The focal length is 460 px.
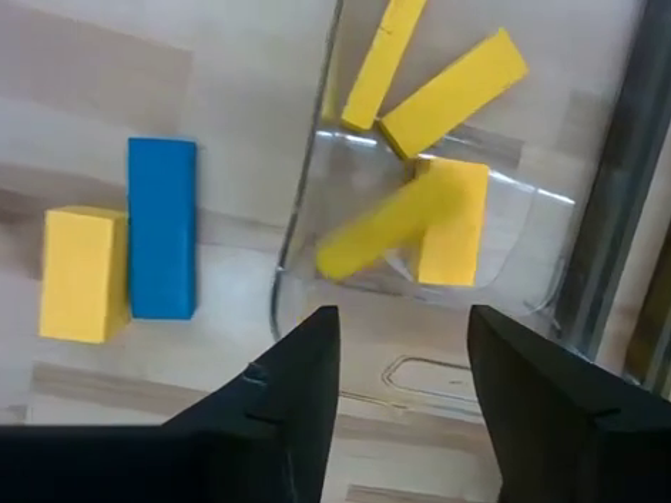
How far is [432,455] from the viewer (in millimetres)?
279

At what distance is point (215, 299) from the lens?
258mm

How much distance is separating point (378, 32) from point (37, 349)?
0.789ft

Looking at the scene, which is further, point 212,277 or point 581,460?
point 212,277

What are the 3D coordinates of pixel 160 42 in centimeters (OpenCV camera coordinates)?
(-8.6, -10.4, 23.5)

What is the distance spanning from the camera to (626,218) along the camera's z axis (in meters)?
0.248

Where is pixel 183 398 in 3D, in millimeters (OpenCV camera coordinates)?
(-85, 82, 267)

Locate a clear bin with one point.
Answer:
(302, 211)

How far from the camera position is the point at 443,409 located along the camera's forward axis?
0.274m

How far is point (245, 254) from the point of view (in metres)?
0.254

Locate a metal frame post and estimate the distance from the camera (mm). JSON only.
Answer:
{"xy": [631, 183], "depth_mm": 244}

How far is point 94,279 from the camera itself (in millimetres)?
224

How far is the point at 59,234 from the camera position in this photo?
0.220 m

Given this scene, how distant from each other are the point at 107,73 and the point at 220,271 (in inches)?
4.43

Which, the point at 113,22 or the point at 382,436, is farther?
the point at 382,436

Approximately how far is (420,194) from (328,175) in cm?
5.5

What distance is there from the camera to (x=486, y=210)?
0.255 m

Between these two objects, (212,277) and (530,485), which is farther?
(212,277)
